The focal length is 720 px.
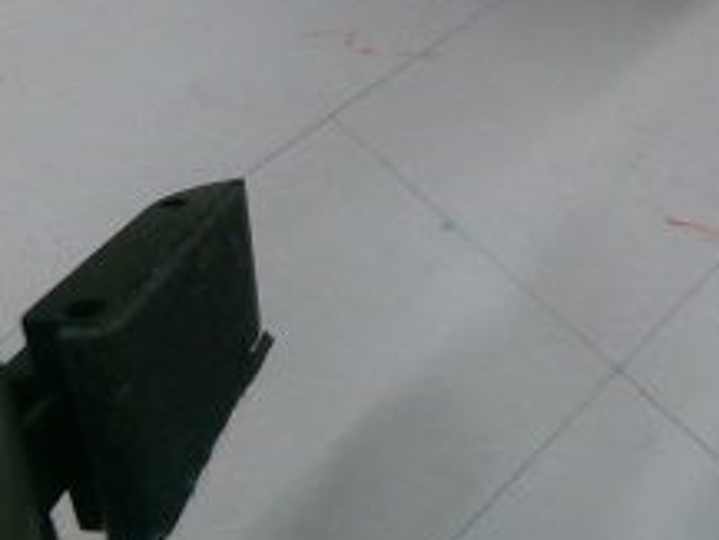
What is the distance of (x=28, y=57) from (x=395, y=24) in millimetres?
94

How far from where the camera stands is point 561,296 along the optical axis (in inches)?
6.05

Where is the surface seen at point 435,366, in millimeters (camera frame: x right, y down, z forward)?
(16, 20, 148)

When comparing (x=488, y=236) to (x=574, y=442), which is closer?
(x=574, y=442)

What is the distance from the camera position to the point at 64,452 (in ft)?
0.26

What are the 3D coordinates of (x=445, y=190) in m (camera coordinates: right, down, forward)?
(0.021, -0.019, 0.170)

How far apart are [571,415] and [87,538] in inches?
3.68

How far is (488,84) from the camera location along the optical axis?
18.5cm

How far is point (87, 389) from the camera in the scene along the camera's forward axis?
0.249 feet

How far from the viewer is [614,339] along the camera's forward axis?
148 millimetres

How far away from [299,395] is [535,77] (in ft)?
0.34

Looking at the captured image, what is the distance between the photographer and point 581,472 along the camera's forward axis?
13.4cm

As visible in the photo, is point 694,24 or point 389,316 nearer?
point 389,316

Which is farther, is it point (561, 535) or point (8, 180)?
point (8, 180)

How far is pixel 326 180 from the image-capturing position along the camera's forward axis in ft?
0.57

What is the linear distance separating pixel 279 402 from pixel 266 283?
0.091 ft

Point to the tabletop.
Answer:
(425, 147)

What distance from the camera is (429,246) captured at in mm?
162
